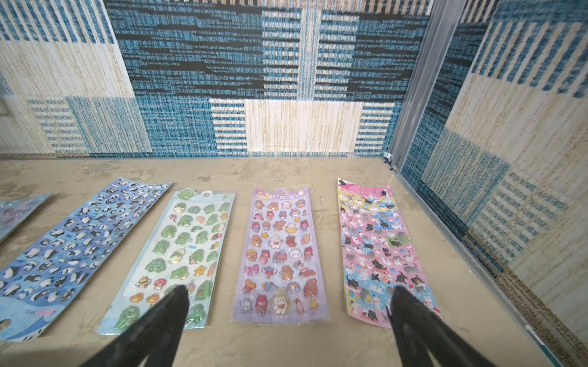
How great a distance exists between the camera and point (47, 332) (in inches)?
7.51

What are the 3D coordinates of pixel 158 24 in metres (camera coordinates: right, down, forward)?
(-0.226, -0.252, 0.353)

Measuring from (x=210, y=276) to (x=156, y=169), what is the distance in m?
0.268

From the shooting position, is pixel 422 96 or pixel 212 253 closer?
pixel 212 253

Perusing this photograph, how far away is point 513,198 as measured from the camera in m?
0.269

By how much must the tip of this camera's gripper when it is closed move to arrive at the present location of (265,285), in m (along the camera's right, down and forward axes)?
(-0.029, 0.058, 0.139)

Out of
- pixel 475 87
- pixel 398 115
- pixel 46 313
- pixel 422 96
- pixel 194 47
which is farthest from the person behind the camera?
pixel 398 115

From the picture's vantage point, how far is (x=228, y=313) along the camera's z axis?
0.211m

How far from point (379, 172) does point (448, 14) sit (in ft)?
0.880

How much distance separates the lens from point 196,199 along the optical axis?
33.7cm

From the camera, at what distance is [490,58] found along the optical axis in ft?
0.948

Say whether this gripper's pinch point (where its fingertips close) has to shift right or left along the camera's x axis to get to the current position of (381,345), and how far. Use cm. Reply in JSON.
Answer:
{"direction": "right", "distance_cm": 8.6}

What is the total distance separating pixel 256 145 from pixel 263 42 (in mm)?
193

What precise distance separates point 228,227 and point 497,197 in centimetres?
38.1

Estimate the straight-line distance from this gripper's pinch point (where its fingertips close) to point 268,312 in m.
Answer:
0.141

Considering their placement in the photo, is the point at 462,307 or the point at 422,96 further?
the point at 422,96

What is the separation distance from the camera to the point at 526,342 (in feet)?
0.674

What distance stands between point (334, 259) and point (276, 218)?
0.100m

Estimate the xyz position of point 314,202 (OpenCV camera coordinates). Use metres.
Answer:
(0.041, 0.032, 0.354)

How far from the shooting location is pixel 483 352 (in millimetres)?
197

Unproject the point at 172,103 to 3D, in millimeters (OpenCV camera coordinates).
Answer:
(-240, -149, 421)

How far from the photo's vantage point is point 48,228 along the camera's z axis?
285mm

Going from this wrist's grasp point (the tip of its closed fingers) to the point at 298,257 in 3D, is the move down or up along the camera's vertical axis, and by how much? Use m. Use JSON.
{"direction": "down", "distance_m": 0.039}

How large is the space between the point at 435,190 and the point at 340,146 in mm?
211

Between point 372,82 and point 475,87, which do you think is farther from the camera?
point 372,82

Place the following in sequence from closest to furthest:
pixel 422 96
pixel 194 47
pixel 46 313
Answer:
pixel 46 313 < pixel 194 47 < pixel 422 96

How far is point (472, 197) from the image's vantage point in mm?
325
